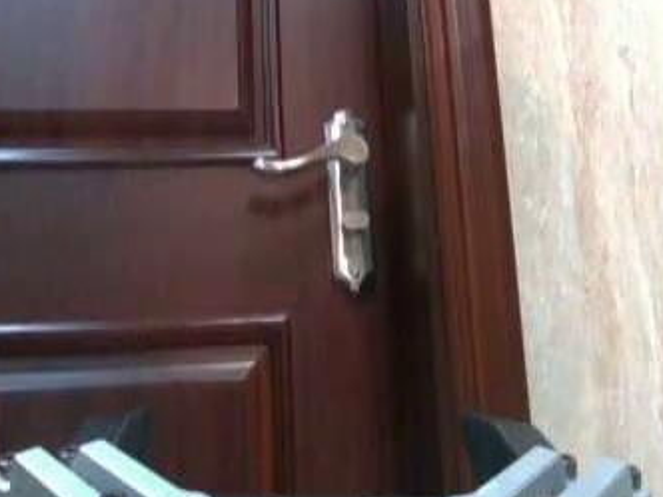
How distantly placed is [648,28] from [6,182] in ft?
2.12

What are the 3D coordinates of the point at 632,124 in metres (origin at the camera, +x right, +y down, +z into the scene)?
(0.288, -0.091, 0.648)

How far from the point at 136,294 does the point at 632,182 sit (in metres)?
0.48

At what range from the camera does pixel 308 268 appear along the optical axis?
0.66 meters

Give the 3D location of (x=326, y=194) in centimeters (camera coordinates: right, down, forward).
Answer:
(-0.6, -4.4, 67.8)

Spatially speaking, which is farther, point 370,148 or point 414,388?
point 370,148

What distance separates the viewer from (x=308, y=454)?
0.64 metres

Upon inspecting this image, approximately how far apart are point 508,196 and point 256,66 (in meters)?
0.28

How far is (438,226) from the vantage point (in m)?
0.59

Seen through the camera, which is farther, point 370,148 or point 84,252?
point 370,148

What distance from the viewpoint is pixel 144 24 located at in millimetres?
671

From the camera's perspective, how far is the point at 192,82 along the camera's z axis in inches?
26.46

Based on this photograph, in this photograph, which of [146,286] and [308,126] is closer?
[146,286]

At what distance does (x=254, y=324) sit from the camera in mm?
644

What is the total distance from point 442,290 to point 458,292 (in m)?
0.01

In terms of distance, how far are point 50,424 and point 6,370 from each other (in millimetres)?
57

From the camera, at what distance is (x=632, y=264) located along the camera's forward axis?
624 mm

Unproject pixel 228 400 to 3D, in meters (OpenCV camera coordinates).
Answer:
(-0.100, 0.108, 0.629)

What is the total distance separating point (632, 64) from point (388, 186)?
252 mm

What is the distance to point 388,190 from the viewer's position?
0.68 meters

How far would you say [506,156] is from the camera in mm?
618
